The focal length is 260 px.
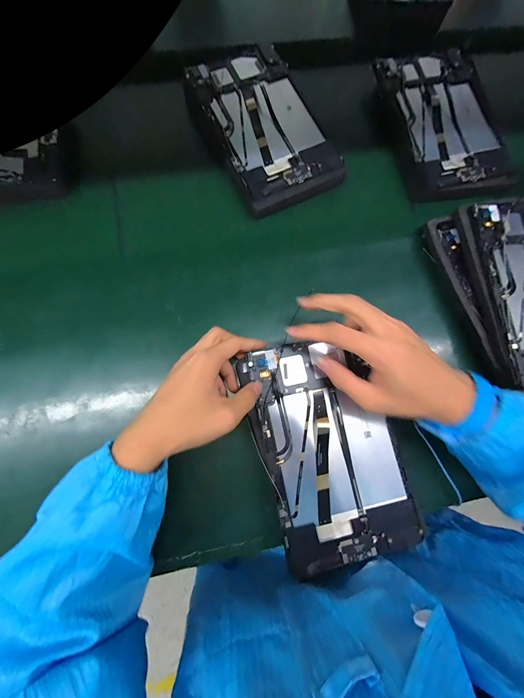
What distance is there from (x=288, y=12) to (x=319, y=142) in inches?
17.32

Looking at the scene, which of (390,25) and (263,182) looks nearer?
(263,182)

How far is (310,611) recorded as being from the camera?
0.705 feet

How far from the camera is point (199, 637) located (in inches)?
8.57

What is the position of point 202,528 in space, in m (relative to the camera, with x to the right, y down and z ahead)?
(-0.072, 0.217, 0.310)

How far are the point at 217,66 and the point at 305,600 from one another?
67.7cm

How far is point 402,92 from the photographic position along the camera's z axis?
0.396 m

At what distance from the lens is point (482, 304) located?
328 mm

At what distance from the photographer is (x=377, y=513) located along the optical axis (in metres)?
0.284

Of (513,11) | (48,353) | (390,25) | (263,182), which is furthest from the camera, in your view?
(513,11)

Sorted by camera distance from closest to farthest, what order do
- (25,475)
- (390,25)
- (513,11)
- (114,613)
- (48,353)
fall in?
(114,613) → (25,475) → (48,353) → (390,25) → (513,11)

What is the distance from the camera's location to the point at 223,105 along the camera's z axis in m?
0.377

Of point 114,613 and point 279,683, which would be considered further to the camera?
point 114,613

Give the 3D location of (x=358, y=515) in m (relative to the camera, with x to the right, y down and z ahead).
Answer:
(0.105, 0.181, 0.279)

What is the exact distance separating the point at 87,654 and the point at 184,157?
0.539 m

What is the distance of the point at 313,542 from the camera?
0.899 ft

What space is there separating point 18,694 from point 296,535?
8.90 inches

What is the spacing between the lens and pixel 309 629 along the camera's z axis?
19.9 cm

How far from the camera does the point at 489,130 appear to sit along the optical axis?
1.289 feet

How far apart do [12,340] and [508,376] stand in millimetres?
606

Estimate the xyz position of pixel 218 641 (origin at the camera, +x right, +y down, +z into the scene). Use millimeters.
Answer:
(-34, 231, 203)

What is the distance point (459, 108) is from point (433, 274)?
0.891 ft

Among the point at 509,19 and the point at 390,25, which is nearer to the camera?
the point at 390,25
